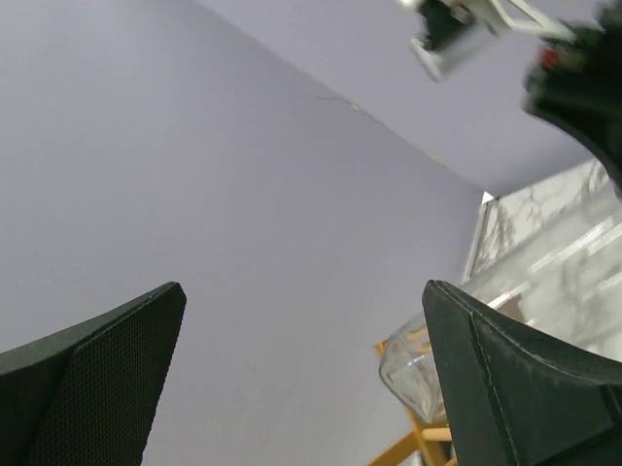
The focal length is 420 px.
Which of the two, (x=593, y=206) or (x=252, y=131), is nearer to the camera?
(x=593, y=206)

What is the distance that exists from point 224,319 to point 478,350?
1.907 feet

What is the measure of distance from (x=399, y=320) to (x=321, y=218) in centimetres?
23.8

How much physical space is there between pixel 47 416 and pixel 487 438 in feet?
0.300

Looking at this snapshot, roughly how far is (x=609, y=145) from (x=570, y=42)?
44 mm

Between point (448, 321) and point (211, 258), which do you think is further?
point (211, 258)

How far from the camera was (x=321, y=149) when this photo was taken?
79.3 centimetres

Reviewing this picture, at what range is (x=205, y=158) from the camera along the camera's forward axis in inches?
27.35

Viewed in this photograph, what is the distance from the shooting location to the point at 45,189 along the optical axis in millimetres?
586

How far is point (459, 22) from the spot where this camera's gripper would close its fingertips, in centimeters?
14.3

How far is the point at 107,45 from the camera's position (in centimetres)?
67.3

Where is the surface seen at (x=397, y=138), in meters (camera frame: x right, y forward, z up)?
(0.182, 0.877, 0.198)

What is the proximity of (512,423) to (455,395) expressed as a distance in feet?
0.117

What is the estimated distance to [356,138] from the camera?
83.2cm

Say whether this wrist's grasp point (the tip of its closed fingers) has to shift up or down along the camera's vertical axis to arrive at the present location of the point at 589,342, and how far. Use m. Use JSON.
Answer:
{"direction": "down", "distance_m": 0.117}

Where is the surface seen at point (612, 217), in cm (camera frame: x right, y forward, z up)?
(42.9, 58.0, 2.1)

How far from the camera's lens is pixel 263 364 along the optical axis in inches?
25.70

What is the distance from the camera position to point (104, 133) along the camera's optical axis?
63.7 cm

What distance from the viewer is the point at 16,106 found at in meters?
0.597

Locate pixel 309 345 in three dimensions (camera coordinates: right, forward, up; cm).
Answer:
(-0.2, 69.0, -18.4)

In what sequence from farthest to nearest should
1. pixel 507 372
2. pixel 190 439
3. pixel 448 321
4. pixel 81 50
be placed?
pixel 81 50, pixel 190 439, pixel 448 321, pixel 507 372

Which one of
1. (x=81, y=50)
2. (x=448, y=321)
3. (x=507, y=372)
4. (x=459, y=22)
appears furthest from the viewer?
(x=81, y=50)

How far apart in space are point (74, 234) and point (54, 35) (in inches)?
12.25

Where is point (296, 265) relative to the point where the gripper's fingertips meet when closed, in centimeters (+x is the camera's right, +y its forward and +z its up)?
(-2.1, 56.6, -3.5)

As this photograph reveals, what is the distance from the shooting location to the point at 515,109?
0.702 m

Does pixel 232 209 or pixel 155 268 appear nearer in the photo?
pixel 155 268

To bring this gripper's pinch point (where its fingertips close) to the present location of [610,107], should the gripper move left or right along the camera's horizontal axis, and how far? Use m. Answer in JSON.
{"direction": "right", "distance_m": 0.112}
